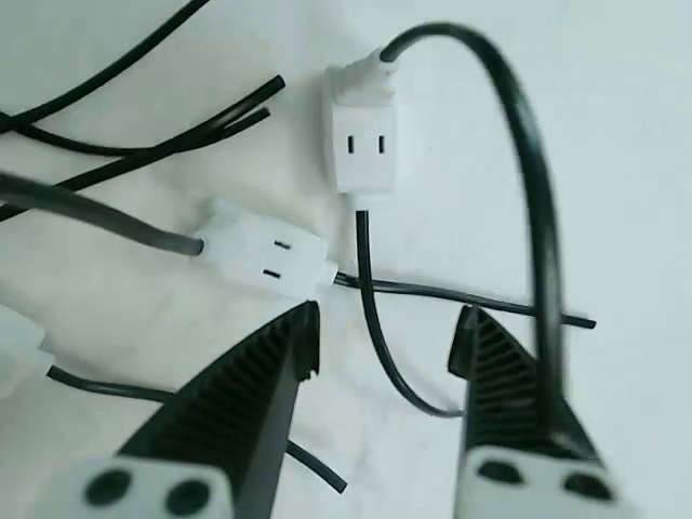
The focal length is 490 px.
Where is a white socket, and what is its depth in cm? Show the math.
Location: (362, 134)
Edge pixels: (360, 61), (360, 209)
Apparent size = 209 − 61 = 148 px
Physical size ≈ 6.2 cm
Depth = focal length × physical size ÷ apparent size = 490 × 6.2 ÷ 148 = 20.5 cm
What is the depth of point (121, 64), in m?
0.191
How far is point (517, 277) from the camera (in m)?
0.236
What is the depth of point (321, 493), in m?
0.230
